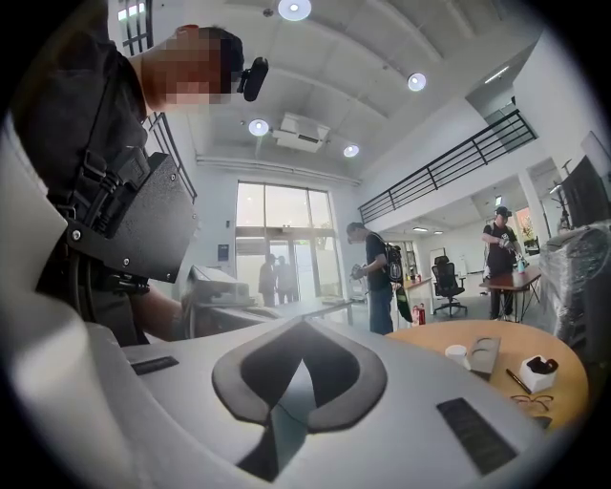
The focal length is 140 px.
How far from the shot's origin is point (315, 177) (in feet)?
22.757

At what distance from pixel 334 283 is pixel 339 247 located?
1.739m

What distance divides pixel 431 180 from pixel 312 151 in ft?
16.555

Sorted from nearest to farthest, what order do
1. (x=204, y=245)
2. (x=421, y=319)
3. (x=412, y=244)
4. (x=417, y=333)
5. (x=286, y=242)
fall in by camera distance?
(x=417, y=333), (x=421, y=319), (x=204, y=245), (x=286, y=242), (x=412, y=244)

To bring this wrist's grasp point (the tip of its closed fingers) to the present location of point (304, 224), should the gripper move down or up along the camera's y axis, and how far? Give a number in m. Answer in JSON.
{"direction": "up", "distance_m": 0.890}

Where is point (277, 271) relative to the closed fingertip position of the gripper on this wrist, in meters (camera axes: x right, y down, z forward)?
(-1.142, 1.154, 5.704)

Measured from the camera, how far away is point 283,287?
18.860 ft

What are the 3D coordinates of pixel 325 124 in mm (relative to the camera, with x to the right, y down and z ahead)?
(870, -5153, 5213)

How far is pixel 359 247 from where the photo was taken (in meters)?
7.257

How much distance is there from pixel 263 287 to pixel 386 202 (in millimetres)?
6566

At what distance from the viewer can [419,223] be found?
18.922ft

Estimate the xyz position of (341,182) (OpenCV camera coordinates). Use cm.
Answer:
(203.9, -336.8, 763.5)

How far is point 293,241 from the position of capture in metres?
6.383

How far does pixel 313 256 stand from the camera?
6.610 m

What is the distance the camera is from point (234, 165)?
5237 millimetres

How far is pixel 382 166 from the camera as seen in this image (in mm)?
6077

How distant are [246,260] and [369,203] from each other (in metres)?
6.522

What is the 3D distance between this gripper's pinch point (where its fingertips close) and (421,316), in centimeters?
382.2

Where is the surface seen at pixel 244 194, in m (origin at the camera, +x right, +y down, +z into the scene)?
(-2.631, -2.108, 5.839)

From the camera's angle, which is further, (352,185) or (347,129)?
(352,185)

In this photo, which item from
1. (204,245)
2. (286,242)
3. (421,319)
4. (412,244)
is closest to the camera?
(421,319)

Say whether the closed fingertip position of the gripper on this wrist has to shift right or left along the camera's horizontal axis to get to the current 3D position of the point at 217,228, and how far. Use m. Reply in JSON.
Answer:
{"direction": "left", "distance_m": 3.254}

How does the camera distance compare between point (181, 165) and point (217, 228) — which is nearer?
point (181, 165)

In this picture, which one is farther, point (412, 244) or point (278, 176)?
point (412, 244)

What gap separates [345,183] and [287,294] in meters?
6.570

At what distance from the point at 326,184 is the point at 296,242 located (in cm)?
364.9

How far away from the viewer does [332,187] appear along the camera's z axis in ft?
24.721
